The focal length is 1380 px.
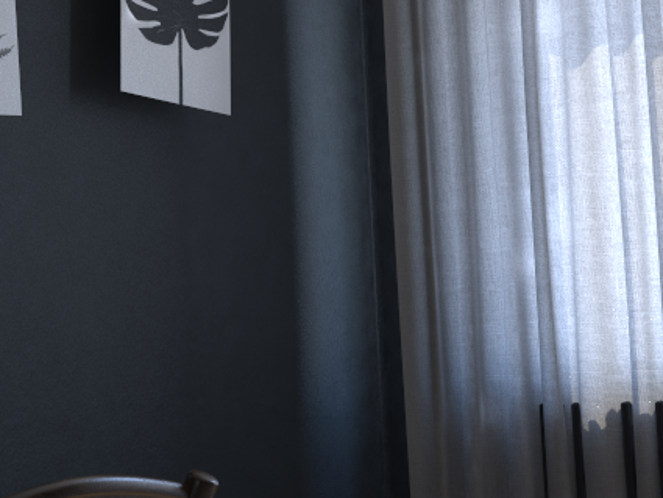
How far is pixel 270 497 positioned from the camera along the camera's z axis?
3.70m

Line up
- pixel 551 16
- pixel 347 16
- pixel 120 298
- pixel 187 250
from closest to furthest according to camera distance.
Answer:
pixel 120 298
pixel 187 250
pixel 551 16
pixel 347 16

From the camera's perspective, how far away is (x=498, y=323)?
3791mm

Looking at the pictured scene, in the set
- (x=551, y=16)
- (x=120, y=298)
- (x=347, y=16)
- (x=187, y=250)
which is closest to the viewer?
(x=120, y=298)

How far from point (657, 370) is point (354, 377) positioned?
93 cm

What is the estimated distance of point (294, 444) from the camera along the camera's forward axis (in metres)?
3.80

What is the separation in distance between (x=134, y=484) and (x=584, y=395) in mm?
2611

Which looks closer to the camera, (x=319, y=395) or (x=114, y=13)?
(x=114, y=13)

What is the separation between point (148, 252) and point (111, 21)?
22.4 inches

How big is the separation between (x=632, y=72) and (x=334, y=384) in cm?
121

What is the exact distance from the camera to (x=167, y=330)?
3.41 m

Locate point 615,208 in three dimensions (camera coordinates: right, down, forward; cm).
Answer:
(74, -11, 362)

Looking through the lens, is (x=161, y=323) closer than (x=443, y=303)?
Yes

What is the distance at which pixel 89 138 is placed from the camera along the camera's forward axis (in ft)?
10.6

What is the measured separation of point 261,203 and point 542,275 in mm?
778

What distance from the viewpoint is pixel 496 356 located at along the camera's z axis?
379 cm

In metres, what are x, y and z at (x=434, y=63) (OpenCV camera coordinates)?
(0.29, -0.53, 3.95)

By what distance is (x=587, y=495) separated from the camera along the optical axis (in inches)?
141

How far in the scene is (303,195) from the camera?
3.93 metres

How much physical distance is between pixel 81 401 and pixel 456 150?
1.29 meters

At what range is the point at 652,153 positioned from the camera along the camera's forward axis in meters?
3.50

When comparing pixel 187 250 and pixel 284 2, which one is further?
pixel 284 2

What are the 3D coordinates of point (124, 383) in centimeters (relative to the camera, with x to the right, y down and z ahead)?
(-49, 31, 327)
